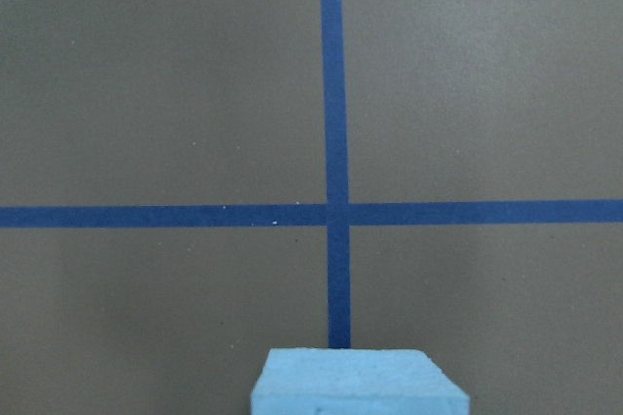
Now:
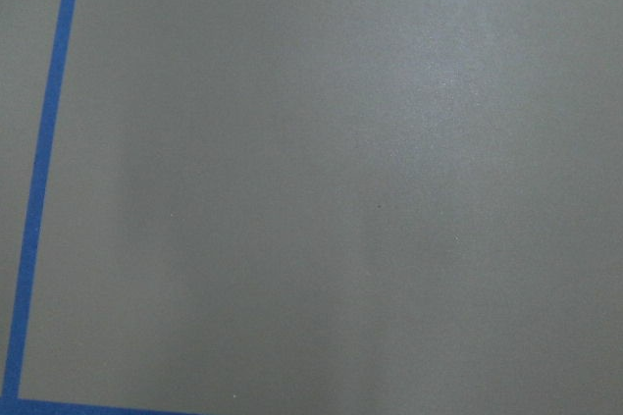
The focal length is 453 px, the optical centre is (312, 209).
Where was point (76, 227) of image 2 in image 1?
out of view
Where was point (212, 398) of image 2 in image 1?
[605, 181]
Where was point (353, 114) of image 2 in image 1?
out of view
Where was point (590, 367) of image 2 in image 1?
out of view
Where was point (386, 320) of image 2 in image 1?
out of view
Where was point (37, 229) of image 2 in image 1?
[336, 0]
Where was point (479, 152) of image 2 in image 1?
out of view
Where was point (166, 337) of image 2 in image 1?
[530, 113]
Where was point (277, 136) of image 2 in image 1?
out of view
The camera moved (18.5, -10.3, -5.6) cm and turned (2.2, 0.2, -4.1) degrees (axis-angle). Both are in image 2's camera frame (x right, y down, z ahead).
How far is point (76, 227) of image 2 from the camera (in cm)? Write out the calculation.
In image 1: out of view, so can't triangulate
Estimated depth ≈ 27.6 cm
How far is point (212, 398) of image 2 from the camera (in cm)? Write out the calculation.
In image 1: (605, 181)
Lens distortion: small
Without the rotation = (605, 181) rotated by (-2.2, -0.2, 4.1) degrees = (603, 219)
Shift in x = 603 - 212 = 391 px
Pixels from centre = 603 - 312 = 291 px
Depth = (focal length × move right - pixels from centre × move ahead) / shift = (453 × 18.5 - 291 × (-5.6)) / 391 = (8380.5 - (-1629.6)) / 391 = 10010.1 / 391 = 25.6 cm
